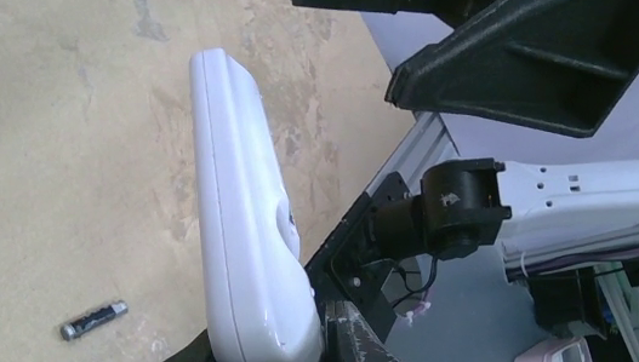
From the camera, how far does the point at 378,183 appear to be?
2.069ft

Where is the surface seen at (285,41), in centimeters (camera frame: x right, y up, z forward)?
(-3.7, 15.0, 57.8)

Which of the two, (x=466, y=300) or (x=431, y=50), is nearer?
(x=431, y=50)

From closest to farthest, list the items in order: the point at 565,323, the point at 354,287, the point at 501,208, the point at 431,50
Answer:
the point at 431,50 → the point at 501,208 → the point at 354,287 → the point at 565,323

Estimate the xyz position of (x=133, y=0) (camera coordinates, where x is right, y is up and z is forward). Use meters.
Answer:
(-0.150, 0.146, 0.434)

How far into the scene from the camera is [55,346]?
30.4cm

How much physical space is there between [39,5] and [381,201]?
1.274 ft

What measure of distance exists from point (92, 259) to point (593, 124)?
0.299 m

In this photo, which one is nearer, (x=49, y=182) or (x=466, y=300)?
(x=49, y=182)

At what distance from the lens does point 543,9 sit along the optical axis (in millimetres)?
155

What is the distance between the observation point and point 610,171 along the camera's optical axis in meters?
0.472

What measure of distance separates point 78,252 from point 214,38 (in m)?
0.245

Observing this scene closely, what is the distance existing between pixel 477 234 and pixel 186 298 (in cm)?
26.1

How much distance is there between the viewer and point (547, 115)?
0.181 m

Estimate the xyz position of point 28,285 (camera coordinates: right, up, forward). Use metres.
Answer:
(-0.173, -0.062, 0.305)

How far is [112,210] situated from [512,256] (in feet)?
2.175

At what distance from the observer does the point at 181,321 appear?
37.4cm

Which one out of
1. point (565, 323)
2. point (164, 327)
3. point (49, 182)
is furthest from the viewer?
point (565, 323)

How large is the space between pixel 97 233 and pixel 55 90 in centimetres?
10.1

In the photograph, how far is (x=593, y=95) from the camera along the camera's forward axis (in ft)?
0.596

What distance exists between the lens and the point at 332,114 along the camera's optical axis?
1.989 ft

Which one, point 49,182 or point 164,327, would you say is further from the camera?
point 164,327

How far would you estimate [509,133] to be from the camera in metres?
0.782
